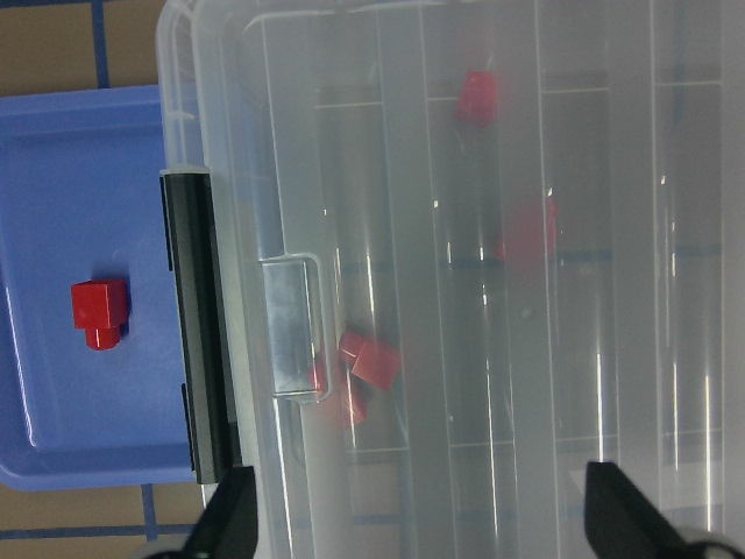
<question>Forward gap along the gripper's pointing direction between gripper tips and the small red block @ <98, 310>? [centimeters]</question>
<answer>Approximately 28.5 cm.</answer>
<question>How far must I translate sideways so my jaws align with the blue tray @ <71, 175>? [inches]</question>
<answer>Left: 10.8 in.</answer>
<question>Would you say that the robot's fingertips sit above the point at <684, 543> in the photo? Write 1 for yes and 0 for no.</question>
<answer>1.</answer>
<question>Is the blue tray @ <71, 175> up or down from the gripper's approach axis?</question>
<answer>Up.</answer>
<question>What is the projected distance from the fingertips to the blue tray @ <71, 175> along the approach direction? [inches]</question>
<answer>Approximately 12.3 in.</answer>
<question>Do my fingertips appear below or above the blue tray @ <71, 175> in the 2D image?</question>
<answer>Below.</answer>
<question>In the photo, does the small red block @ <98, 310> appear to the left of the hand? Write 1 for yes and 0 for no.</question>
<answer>1</answer>
